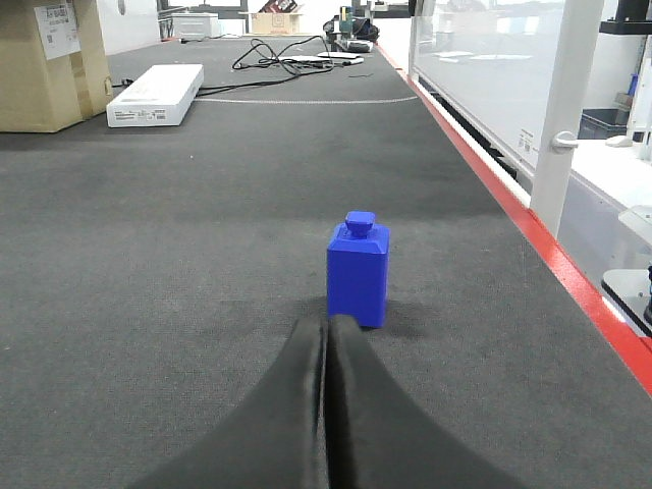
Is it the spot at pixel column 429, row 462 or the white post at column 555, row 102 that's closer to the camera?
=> the spot at pixel column 429, row 462
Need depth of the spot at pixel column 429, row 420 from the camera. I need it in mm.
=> around 79 millimetres
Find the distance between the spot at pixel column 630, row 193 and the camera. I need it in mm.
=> around 1456 millimetres
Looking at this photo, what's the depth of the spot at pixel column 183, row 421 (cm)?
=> around 32.4 centimetres
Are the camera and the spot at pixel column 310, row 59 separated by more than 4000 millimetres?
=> no
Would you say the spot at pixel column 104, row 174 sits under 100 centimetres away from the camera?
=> yes
